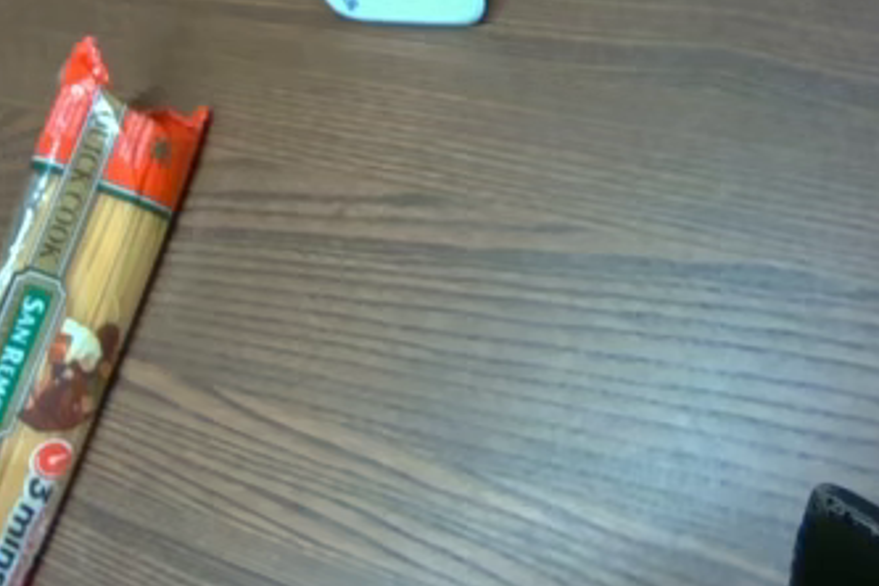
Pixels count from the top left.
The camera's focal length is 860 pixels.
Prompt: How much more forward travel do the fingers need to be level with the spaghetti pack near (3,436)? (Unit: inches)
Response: 9.8

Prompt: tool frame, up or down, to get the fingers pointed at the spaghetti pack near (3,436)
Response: down

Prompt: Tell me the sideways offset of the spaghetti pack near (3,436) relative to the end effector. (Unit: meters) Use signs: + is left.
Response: 0.176

